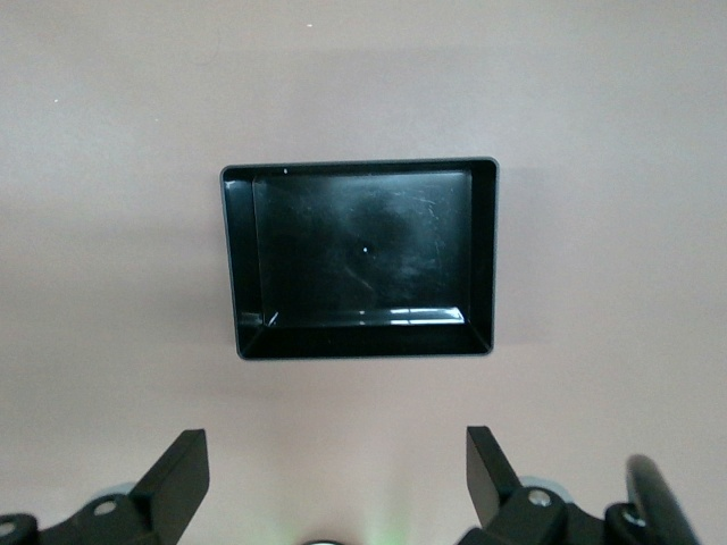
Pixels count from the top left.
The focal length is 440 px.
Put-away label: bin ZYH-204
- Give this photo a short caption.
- Empty black tray between gripper fingers
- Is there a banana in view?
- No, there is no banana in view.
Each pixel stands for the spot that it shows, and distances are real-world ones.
- Report the point-to-point distance between the spot at <544, 328> and the spot at <624, 72>. Answer in a sentence.
- A straight line from the spot at <544, 328> to the spot at <624, 72> would be 14.0 inches long.
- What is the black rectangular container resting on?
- It is resting on a plain, pale surface.
- How much distance separates the camera from the black box located at <361, 245>? Answer in a sentence.
- From the lens, the black box located at <361, 245> is about 24.6 inches away.
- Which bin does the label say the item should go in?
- The label says it should go in bin ZYH-204.
- What's the as-the-crow-flies distance from the black box located at <361, 245> to the spot at <673, 226>? Answer in a sentence.
- The vector from the black box located at <361, 245> to the spot at <673, 226> has a length of 16.9 inches.
- Find the depth of the spot at <61, 174>. Answer in a sentence.
- Measured from the camera, the spot at <61, 174> is 24.4 inches away.
